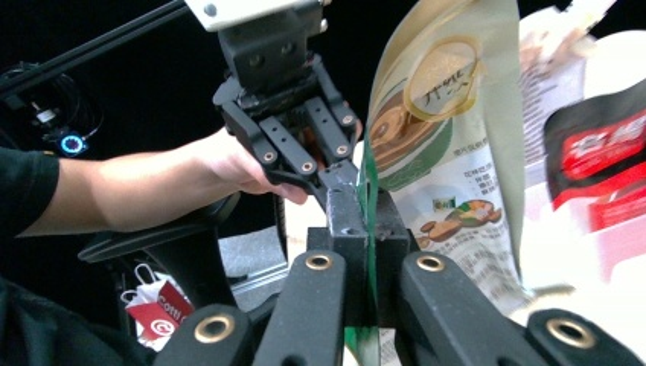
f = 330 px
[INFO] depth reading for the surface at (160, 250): 44 centimeters
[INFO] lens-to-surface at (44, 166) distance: 35 centimeters
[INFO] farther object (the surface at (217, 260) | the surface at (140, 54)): the surface at (140, 54)
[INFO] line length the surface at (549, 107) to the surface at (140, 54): 111 centimeters
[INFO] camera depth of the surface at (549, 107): 24 centimeters
